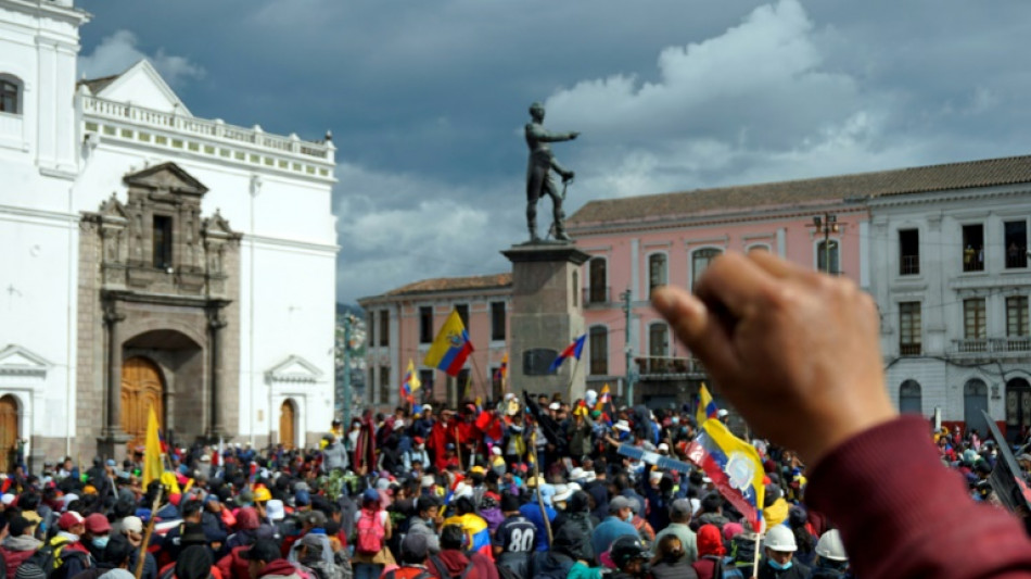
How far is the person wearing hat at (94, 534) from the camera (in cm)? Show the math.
Edge pixels: (102, 514), (94, 559)
Real size ~ 30.7 cm
Apparent size = sqrt((102 - 94)**2 + (559 - 514)**2) = 46 px
Focal length ~ 1240 px
Depth = focal length * real size / apparent size = 1240 * 30.7 / 46 = 827.6 cm
